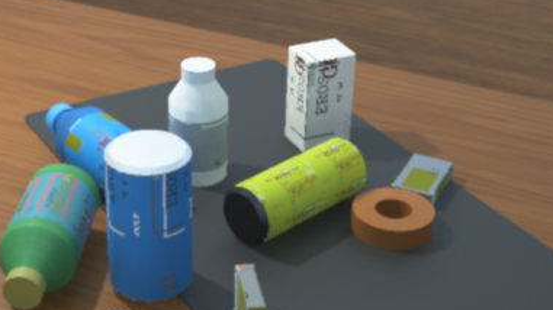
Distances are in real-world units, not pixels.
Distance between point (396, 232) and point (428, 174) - 11.0 centimetres
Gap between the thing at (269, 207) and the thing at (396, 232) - 0.9 centimetres
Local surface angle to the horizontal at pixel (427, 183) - 1 deg
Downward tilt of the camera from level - 29 deg
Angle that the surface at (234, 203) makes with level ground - 90 deg
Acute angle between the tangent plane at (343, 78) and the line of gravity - 0 deg
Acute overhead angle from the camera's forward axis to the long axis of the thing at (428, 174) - 23 deg
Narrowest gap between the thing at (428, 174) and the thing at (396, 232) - 0.9 centimetres
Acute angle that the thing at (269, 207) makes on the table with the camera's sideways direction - 46 deg
